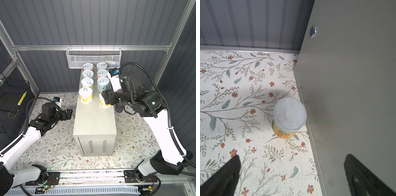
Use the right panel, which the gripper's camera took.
To line the gripper up with the floor can located at (289, 115), it needs to move 0.4 centimetres to the left.
The gripper's remaining advance to be level with the floor can located at (289, 115) is 14.0 centimetres.
